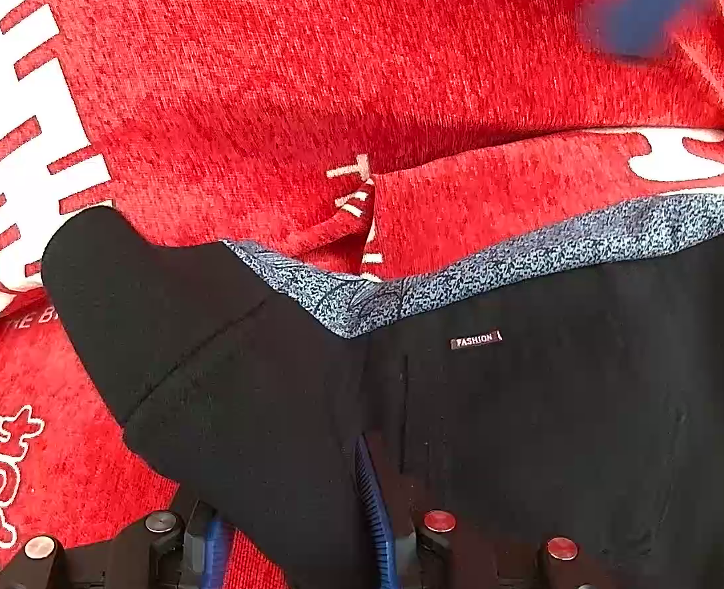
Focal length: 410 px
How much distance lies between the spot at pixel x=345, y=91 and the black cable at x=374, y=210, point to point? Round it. not in the image
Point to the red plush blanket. x=298, y=48
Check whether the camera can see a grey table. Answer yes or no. no
